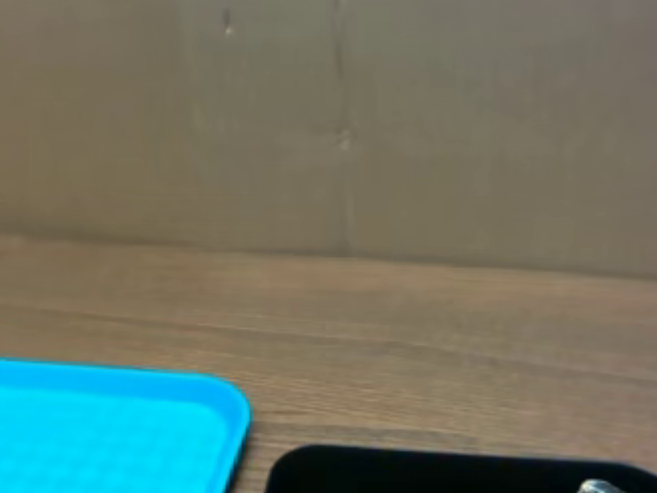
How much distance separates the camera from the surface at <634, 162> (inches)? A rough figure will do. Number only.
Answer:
22
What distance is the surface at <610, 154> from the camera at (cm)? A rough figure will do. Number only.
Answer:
56
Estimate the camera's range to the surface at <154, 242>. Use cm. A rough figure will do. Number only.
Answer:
70
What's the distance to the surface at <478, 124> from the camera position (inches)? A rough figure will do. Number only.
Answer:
23
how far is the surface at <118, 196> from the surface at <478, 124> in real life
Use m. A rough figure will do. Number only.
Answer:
0.38
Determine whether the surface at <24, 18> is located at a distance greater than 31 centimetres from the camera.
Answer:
yes
